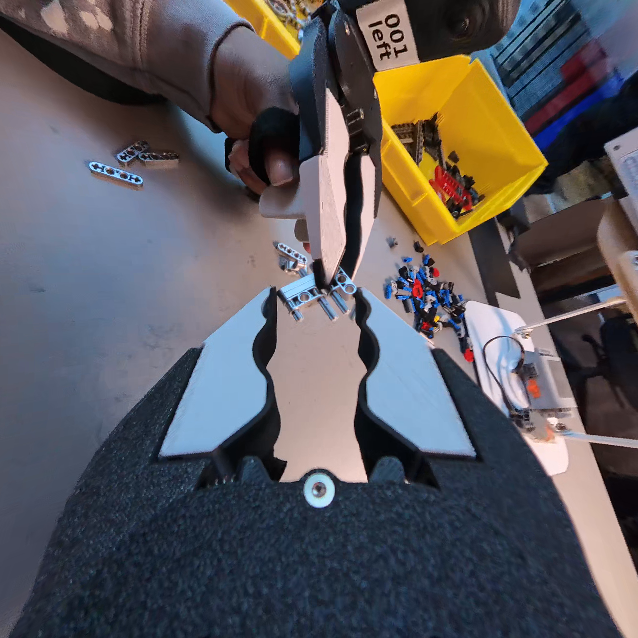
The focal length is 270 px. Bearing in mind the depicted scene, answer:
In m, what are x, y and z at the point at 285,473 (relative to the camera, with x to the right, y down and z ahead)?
(-0.024, 0.109, 0.189)

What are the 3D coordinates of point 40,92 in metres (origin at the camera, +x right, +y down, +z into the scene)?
(-0.197, -0.160, 0.190)

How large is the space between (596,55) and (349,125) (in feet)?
17.839

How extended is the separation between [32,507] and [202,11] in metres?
0.288

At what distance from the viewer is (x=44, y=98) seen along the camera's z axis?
0.189 metres

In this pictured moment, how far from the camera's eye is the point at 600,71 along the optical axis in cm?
317.7

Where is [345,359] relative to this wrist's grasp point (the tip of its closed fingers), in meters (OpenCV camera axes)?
(0.024, 0.052, 0.093)

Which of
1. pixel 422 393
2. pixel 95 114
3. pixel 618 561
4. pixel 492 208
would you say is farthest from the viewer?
pixel 618 561

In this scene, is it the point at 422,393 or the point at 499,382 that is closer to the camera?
the point at 422,393

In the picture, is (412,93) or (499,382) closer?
(499,382)

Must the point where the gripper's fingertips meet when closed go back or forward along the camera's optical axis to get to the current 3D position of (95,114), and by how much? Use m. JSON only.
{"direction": "forward", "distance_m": 0.051}

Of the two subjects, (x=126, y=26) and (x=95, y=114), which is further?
(x=95, y=114)

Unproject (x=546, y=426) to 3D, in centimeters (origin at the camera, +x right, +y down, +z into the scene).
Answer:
(27.5, 13.1, 32.4)

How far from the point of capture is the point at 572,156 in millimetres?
1779

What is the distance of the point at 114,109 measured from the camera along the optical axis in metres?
0.213

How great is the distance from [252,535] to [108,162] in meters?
0.258

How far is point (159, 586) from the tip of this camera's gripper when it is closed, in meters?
0.127

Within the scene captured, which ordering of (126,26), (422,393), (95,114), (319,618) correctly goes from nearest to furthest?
(319,618)
(422,393)
(126,26)
(95,114)

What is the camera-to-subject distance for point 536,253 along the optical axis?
2.101m

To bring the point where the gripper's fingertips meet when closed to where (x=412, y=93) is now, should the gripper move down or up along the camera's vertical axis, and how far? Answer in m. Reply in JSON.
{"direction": "up", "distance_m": 0.310}

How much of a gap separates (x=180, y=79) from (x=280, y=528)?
0.855 ft

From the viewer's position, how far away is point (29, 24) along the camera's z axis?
0.592ft

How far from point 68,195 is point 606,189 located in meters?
6.570

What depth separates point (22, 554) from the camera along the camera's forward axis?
122mm

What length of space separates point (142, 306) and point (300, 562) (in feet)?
0.603

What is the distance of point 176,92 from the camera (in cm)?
19.6

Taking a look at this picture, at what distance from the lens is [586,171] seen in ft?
14.080
